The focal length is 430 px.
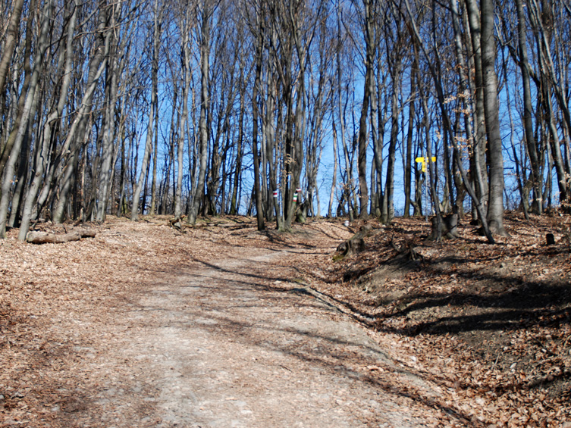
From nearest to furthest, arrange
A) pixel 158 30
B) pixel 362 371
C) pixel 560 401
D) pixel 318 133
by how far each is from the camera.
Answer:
pixel 560 401 → pixel 362 371 → pixel 158 30 → pixel 318 133

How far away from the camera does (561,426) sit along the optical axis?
12.0ft

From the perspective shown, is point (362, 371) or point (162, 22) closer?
point (362, 371)

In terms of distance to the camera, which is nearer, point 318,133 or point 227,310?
point 227,310

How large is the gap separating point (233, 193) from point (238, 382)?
2641 centimetres

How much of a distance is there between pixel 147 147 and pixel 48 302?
575 inches

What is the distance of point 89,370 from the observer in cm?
416

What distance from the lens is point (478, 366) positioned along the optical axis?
4.87m

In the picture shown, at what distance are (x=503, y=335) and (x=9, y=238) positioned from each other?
31.6 feet

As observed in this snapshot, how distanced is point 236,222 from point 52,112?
12.9 meters

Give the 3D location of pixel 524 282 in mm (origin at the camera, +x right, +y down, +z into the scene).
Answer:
(3162, 919, 5931)

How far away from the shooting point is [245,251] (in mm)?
13824

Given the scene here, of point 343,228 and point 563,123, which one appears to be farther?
point 343,228

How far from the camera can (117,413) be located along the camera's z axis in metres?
3.39

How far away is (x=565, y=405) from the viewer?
3.84 meters

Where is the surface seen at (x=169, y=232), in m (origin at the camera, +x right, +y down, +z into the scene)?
(-4.09, 0.67, 14.97)

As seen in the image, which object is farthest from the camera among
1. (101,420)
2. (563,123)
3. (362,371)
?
(563,123)

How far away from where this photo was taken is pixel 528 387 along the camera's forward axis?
424cm

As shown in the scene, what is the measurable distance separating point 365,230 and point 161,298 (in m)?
8.81

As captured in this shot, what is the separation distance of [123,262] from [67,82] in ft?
14.6

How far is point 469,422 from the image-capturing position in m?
3.89

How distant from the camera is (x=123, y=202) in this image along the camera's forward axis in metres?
27.4

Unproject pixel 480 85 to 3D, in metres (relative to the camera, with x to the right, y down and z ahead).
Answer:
(4.25, -2.82, 9.77)
